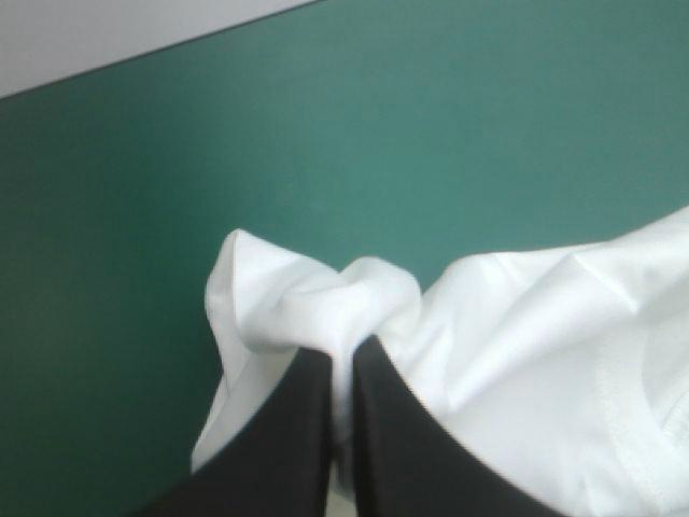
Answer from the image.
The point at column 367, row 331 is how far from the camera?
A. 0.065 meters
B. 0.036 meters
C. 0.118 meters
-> C
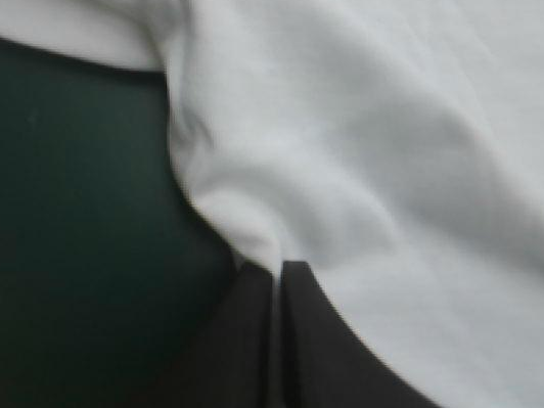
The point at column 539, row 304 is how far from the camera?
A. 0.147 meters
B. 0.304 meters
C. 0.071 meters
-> A
